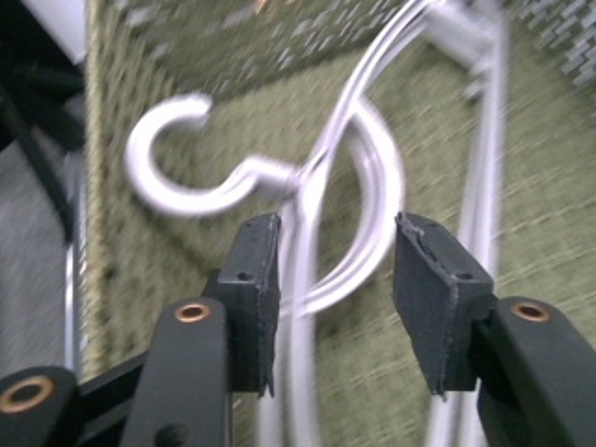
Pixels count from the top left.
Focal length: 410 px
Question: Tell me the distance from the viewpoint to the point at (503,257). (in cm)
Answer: 21.8 cm, roughly.

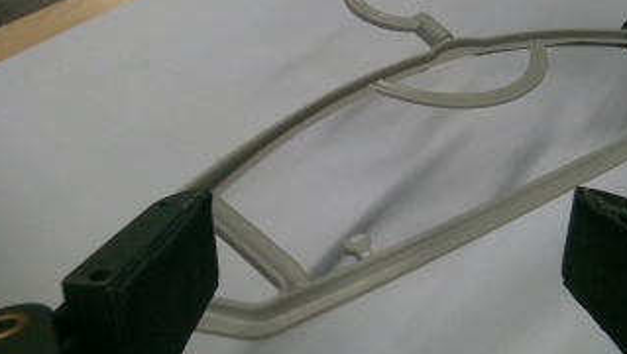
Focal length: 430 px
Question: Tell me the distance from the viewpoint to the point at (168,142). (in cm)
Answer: 31.1 cm, roughly.

